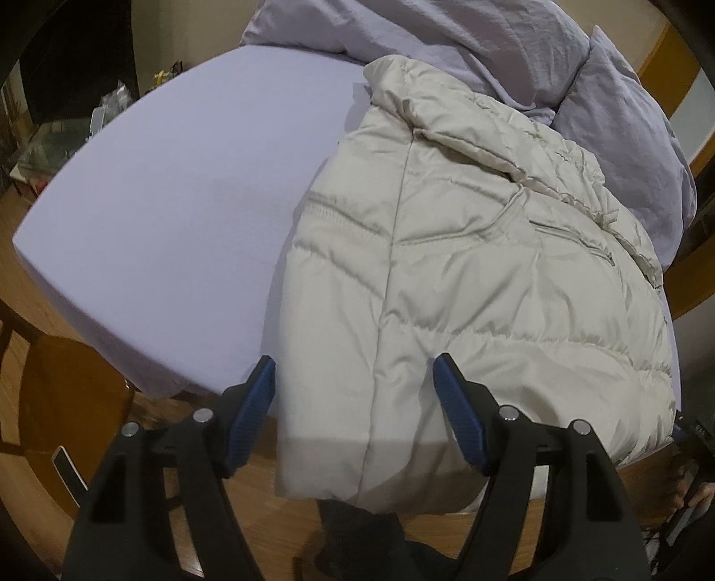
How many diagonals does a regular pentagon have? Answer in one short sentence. A regular pentagon has five diagonals.
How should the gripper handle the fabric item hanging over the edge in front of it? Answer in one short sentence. Pinch a fold of the fabric gently and lift it slowly so it doesn't snag or slide off.
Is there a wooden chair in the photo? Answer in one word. Yes
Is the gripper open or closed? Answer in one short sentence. The gripper is open, with its two fingers spread apart.
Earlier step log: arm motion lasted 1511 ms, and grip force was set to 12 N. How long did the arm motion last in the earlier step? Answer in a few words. 1511 ms
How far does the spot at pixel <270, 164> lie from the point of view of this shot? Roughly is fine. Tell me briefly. About 18 centimetres.
